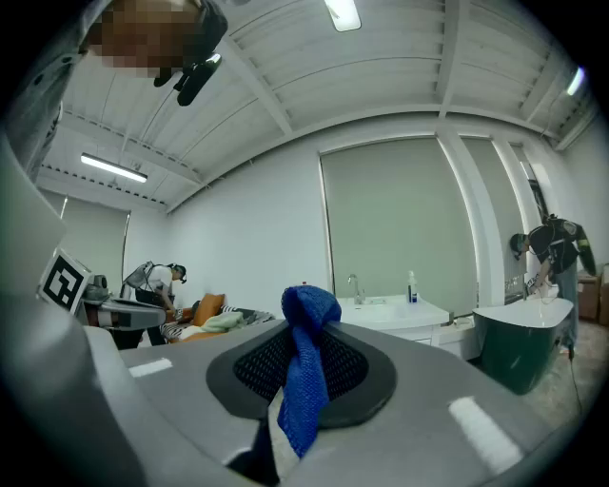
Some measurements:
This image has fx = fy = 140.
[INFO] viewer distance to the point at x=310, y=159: 5.2 feet
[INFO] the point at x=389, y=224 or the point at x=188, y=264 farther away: the point at x=188, y=264
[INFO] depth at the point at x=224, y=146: 5.6 feet
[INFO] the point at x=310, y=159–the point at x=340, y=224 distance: 2.9 feet
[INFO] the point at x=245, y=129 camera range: 4.9 feet
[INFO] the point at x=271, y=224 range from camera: 5.4 feet
